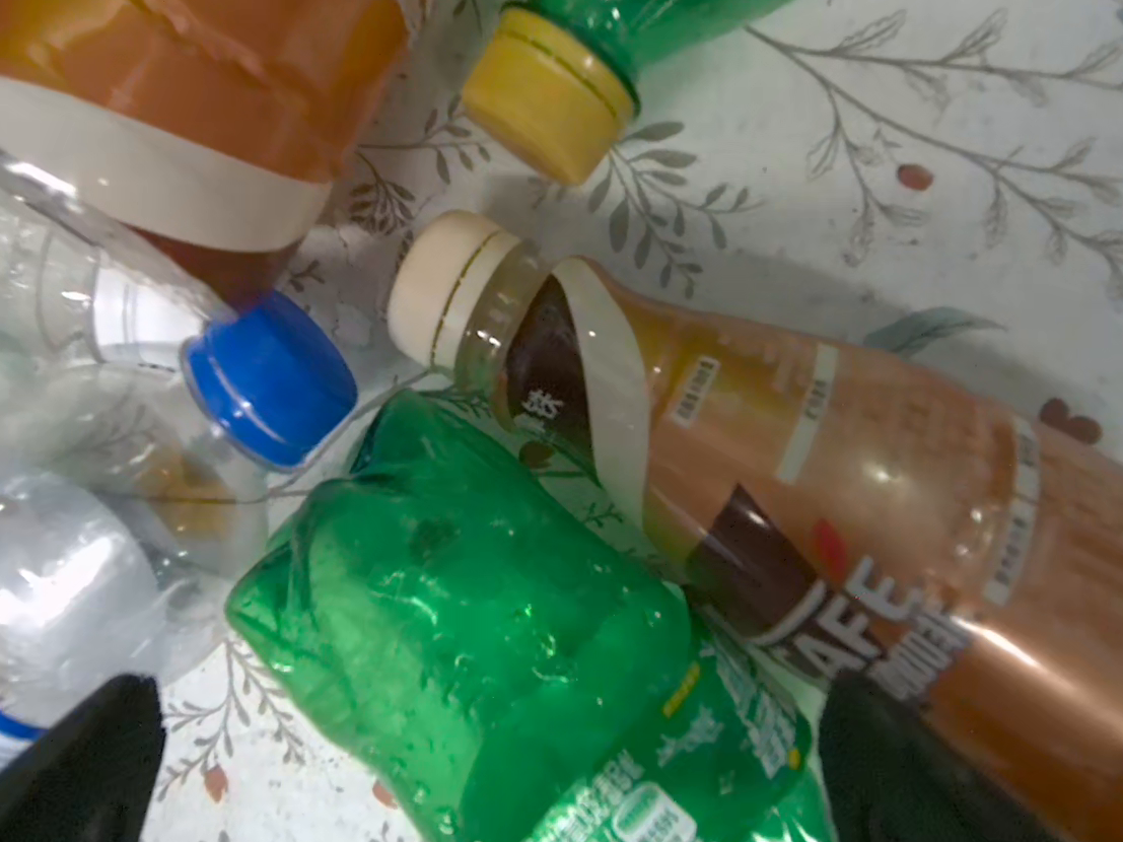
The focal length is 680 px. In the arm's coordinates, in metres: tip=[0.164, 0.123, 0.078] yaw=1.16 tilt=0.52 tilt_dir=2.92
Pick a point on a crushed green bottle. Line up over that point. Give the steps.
Crushed green bottle: at (501, 628)
Spot straight below the gripper: (502, 633)
Offset right in the picture ~ 0.001 m
Offset up in the picture ~ 0.000 m
Picture right, in the arm's axes = (cos(yaw), sin(yaw)) = (cos(1.16), sin(1.16)) = (0.399, 0.917)
Picture up, in the arm's axes = (-sin(yaw), cos(yaw)) = (-0.917, 0.399)
Move = offset right * picture right + offset up * picture up = 0.001 * (0.399, 0.917) + 0.000 * (-0.917, 0.399) = (0.000, 0.001) m
New position = tip + move = (0.164, 0.123) + (0.000, 0.001) = (0.164, 0.124) m
Length of the move = sqrt(0.000**2 + 0.001**2) = 0.001 m
Lined up before moving (within 0.02 m)? 0.001 < 0.02, so yes
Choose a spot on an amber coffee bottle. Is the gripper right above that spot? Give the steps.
Amber coffee bottle: at (975, 573)
Spot straight below the gripper: (502, 633)
Offset right in the picture ~ 0.071 m
Offset up in the picture ~ 0.017 m
Picture right, in the arm's axes = (cos(yaw), sin(yaw)) = (cos(1.16), sin(1.16)) = (0.399, 0.917)
Picture up, in the arm's axes = (-sin(yaw), cos(yaw)) = (-0.917, 0.399)
Move = offset right * picture right + offset up * picture up = 0.071 * (0.399, 0.917) + 0.017 * (-0.917, 0.399) = (0.013, 0.072) m
New position = tip + move = (0.164, 0.123) + (0.013, 0.072) = (0.177, 0.195) m
Length of the move = sqrt(0.013**2 + 0.072**2) = 0.073 m
Lined up (within 0.02 m)? 0.073 >= 0.02, so no
